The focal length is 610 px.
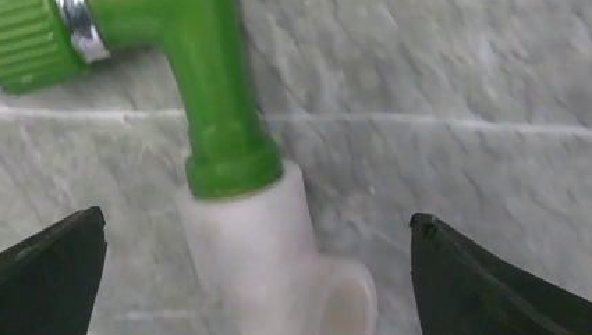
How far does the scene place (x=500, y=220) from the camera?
20.5 centimetres

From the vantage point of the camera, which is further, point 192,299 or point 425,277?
point 192,299

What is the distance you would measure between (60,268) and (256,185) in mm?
62

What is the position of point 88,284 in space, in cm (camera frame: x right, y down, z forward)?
(-4.8, 2.7, 13.8)

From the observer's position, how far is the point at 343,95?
18.7 cm

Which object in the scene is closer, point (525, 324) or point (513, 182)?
point (525, 324)

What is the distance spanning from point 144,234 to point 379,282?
0.08 m

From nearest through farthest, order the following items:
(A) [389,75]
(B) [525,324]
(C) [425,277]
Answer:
(B) [525,324] → (C) [425,277] → (A) [389,75]

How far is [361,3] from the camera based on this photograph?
17.6 cm

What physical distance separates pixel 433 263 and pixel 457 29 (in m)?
0.09

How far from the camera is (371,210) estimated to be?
20.3 cm

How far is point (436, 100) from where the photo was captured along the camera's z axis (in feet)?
0.62

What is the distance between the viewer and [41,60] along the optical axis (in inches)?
5.75

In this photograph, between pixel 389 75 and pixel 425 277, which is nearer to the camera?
pixel 425 277

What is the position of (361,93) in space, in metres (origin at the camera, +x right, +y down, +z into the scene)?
(0.020, -0.023, 0.187)

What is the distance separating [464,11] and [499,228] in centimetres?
7.5

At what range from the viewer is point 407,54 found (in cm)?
18.3

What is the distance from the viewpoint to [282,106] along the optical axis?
18.8 cm

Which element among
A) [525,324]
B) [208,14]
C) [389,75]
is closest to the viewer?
[525,324]

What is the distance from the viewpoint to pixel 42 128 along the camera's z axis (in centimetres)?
18.9

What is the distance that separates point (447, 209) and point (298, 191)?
56 millimetres

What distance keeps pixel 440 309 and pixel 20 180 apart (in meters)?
0.14

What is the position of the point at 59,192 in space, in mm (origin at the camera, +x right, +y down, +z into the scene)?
(-79, 8, 198)
